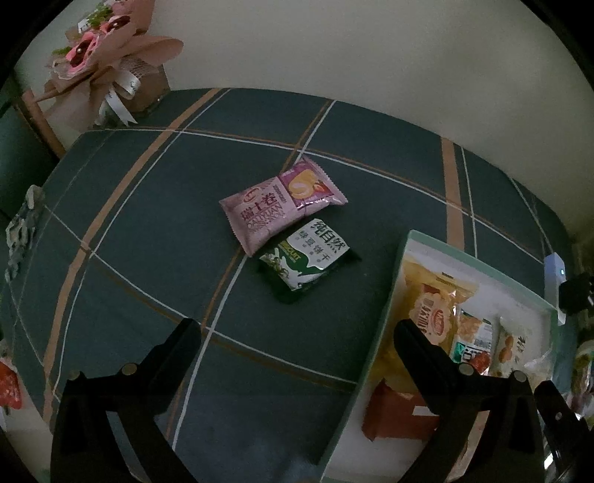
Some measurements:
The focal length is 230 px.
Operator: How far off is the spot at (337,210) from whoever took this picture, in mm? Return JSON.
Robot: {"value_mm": 224}
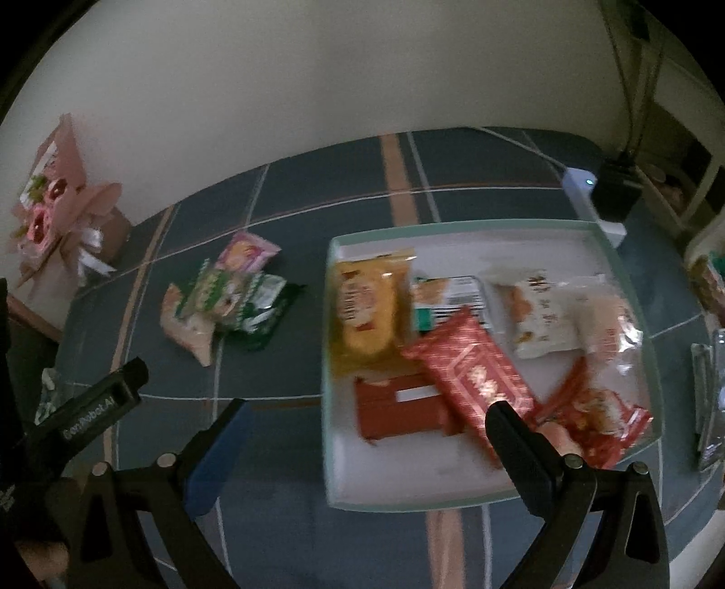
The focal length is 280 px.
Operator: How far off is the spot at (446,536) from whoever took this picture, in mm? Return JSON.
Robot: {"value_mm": 154}
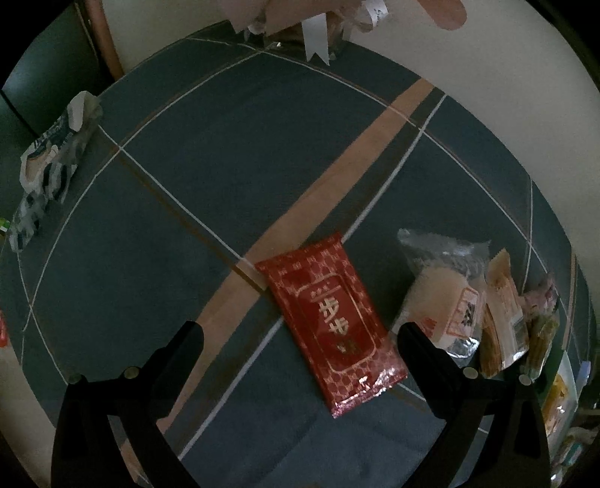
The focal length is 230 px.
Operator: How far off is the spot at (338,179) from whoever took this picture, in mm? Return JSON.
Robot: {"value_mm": 170}
